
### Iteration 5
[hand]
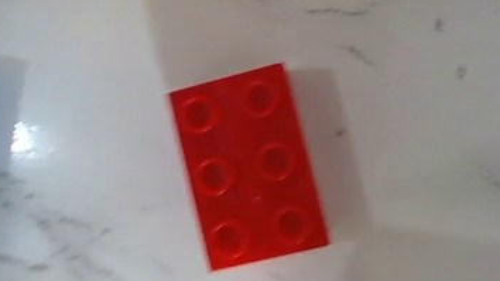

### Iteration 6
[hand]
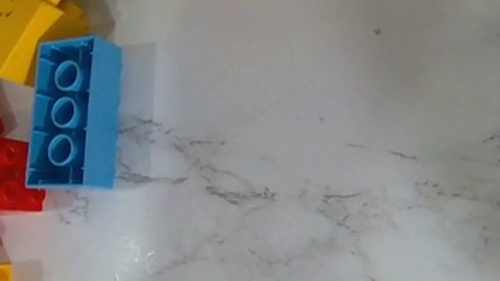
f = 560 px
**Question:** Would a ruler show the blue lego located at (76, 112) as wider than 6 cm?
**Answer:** No

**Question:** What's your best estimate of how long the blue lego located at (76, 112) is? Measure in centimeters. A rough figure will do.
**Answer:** The object referred to as the blue lego located at (76, 112) is roughly 6 cm long.

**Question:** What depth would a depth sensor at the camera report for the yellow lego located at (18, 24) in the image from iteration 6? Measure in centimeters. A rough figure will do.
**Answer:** From where the picture was taken, the yellow lego located at (18, 24) in the image from iteration 6 is about 24 cm away.

